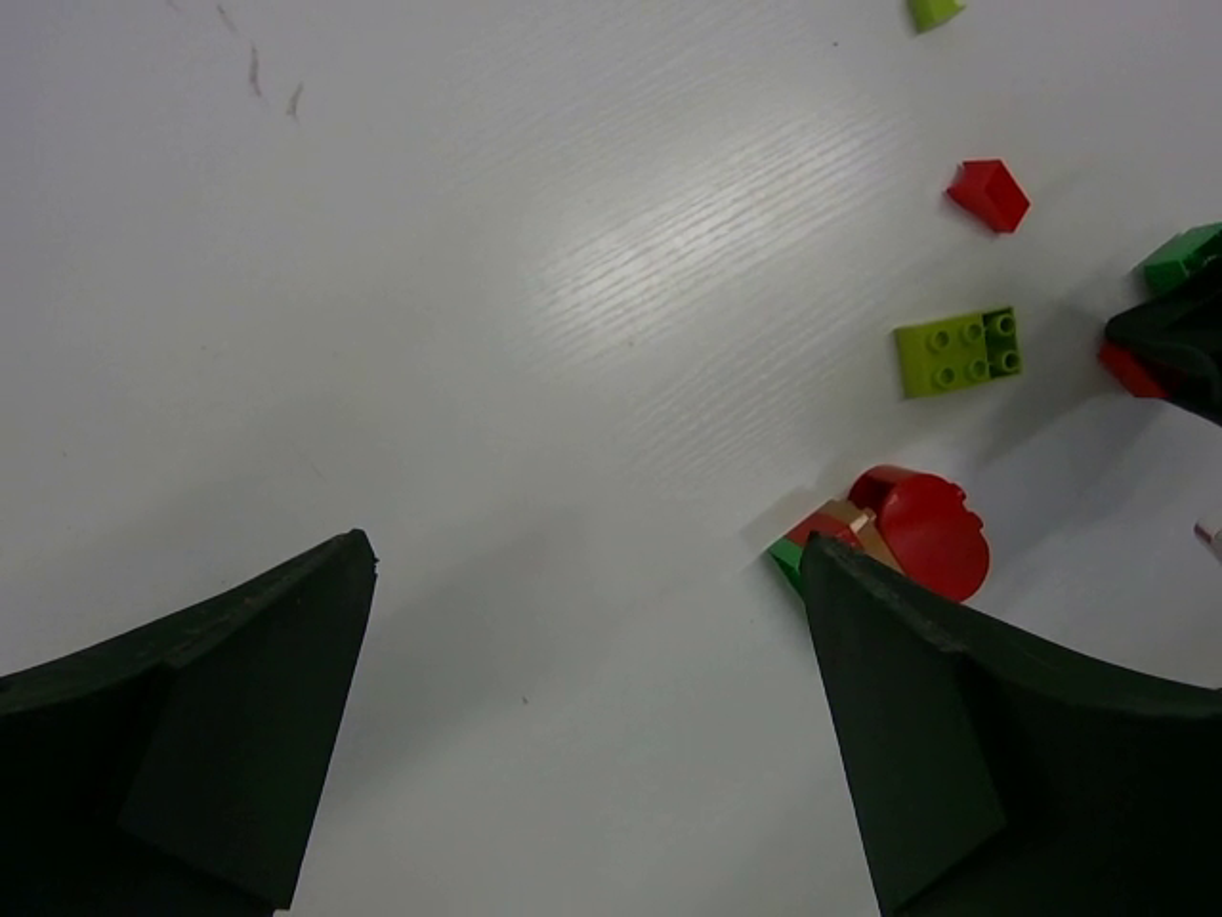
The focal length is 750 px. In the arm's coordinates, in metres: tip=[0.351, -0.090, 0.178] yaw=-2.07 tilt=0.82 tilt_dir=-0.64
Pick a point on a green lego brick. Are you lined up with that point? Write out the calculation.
Green lego brick: pixel (1159, 266)
Going straight down, the gripper lands at: (542, 478)
Offset right in the picture ≈ 0.289 m
Offset up in the picture ≈ 0.094 m
Picture right, in the arm's axes = (cos(yaw), sin(yaw)) = (cos(-2.07), sin(-2.07)) = (-0.479, -0.878)
Picture up, in the arm's axes = (-sin(yaw), cos(yaw)) = (0.878, -0.479)
Move = offset right × picture right + offset up × picture up = 0.289 × (-0.479, -0.878) + 0.094 × (0.878, -0.479) = (-0.056, -0.299) m
Goal = tip + move = (0.351, -0.090) + (-0.056, -0.299) = (0.295, -0.389) m
Distance to move = √((-0.056)² + (-0.299)²) = 0.304 m
Lined up (within 0.02 m)? 0.304 ≥ 0.02, so no
